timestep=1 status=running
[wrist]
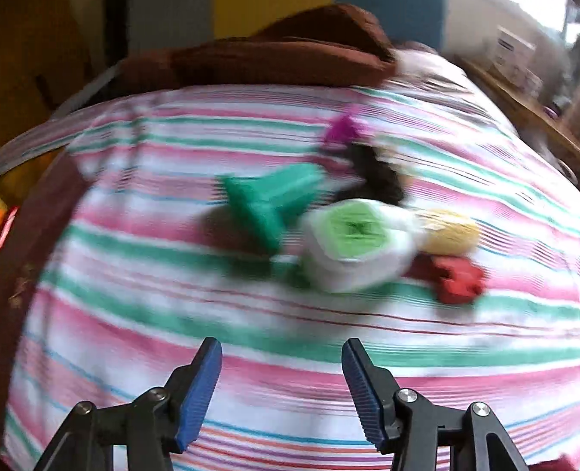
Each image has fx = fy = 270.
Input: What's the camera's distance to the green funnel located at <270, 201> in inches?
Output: 6.3 inches.
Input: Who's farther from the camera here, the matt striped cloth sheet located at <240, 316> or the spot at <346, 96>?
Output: The spot at <346, 96>.
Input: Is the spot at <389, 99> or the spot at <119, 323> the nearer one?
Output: The spot at <119, 323>.
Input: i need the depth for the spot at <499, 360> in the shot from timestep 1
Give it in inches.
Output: 5.0 inches.
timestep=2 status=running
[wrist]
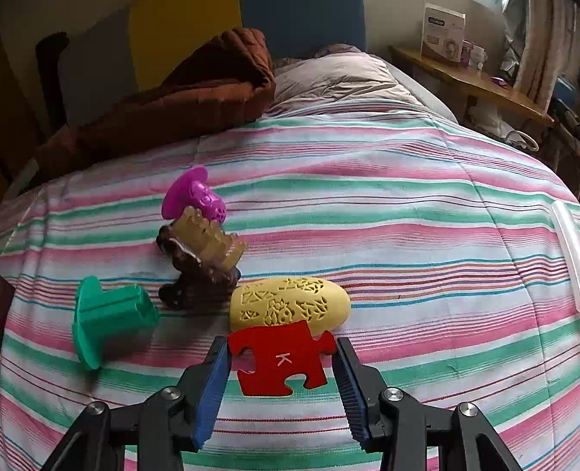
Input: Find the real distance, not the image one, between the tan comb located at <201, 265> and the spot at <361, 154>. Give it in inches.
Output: 8.5 inches.
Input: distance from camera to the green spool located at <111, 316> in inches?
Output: 5.6 inches.
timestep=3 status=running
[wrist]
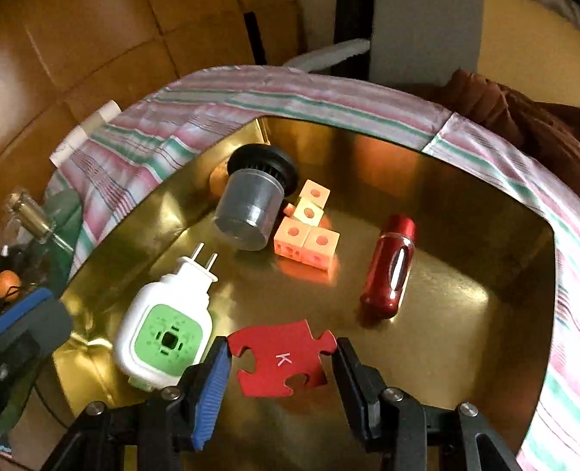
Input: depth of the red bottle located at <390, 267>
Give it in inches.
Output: 5.9 inches.
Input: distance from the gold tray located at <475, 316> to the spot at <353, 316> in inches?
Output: 3.5 inches.
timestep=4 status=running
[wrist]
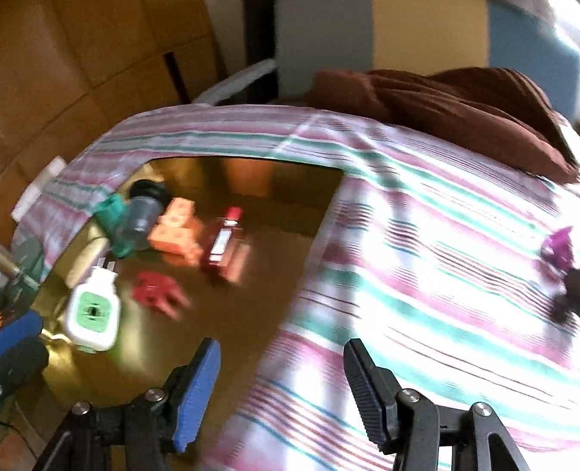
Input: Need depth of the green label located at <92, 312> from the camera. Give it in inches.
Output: 6.9 inches.
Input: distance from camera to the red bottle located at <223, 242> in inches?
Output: 8.9 inches.
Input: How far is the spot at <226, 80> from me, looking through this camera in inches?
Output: 29.5 inches.
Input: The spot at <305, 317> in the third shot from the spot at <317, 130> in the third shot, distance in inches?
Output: 6.1 inches.
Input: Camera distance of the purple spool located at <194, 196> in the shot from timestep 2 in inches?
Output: 8.1 inches.
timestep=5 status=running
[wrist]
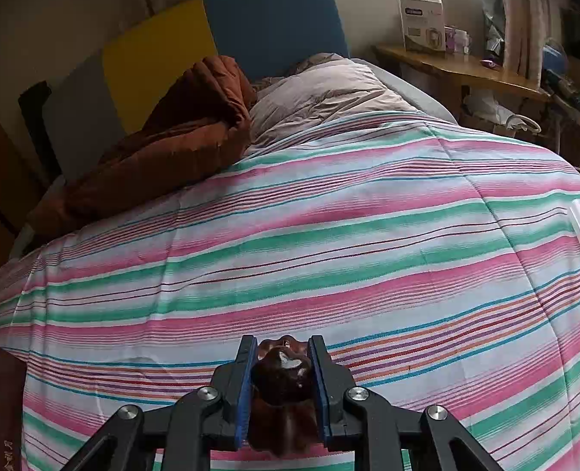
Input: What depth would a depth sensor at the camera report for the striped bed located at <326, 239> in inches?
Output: 8.7 inches.
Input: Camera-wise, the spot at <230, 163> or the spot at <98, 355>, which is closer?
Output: The spot at <98, 355>.
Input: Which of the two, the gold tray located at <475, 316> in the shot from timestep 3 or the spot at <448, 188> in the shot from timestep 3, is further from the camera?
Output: The spot at <448, 188> in the shot from timestep 3.
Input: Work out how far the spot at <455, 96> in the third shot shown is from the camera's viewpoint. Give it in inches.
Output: 11.9 inches.
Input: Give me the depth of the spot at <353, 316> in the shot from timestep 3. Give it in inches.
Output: 6.2 inches.
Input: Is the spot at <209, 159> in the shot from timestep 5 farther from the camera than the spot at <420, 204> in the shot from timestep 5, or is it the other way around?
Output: The spot at <209, 159> in the shot from timestep 5.
